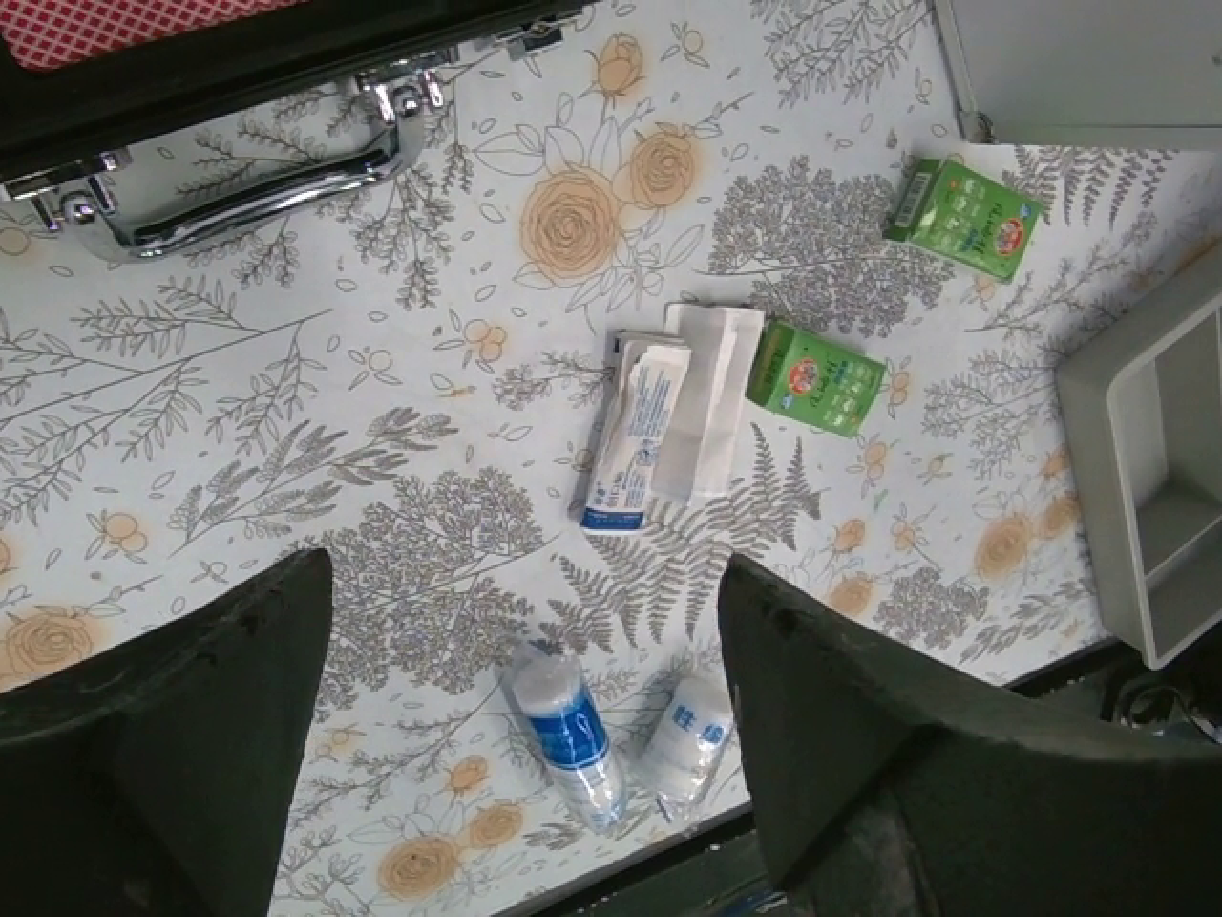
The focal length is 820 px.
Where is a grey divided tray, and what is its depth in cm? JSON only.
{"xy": [1192, 383], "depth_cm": 43.8}
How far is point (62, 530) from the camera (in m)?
0.277
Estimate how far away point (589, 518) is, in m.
0.340
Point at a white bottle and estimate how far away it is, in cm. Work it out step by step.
Location: (547, 686)
Edges: (543, 749), (603, 724)
Apparent span = √((603 - 543)² + (749 - 724)²) = 65 px
Physical span ≈ 2.8 cm
Distance = focal length · physical span / apparent span = 820 · 2.8 / 65 = 35.3 cm
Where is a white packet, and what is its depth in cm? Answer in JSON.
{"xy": [720, 329], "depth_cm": 32.4}
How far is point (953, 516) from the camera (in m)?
0.436
